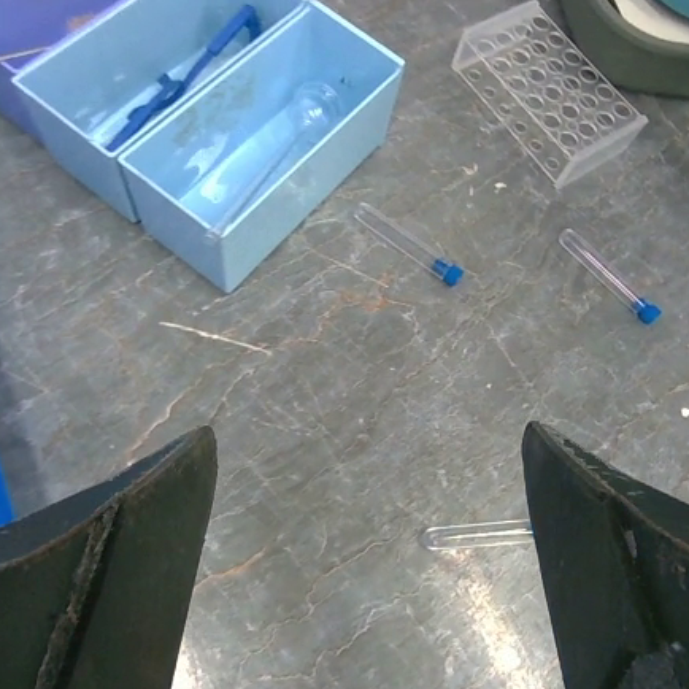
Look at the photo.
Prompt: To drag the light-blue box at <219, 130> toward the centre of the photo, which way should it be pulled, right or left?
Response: right

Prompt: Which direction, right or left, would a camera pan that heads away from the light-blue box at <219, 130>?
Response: right

